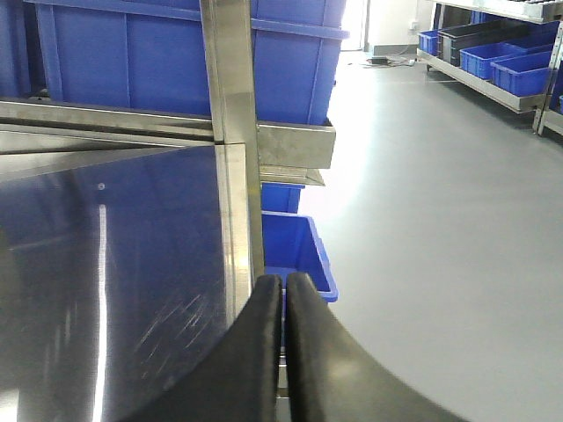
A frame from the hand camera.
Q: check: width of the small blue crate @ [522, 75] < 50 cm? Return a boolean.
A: true
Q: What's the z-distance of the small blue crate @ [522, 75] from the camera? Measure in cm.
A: ~258.5 cm
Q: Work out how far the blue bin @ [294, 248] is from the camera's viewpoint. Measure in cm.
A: ~109.0 cm
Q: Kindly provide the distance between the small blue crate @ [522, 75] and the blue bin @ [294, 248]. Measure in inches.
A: ~87.0 in
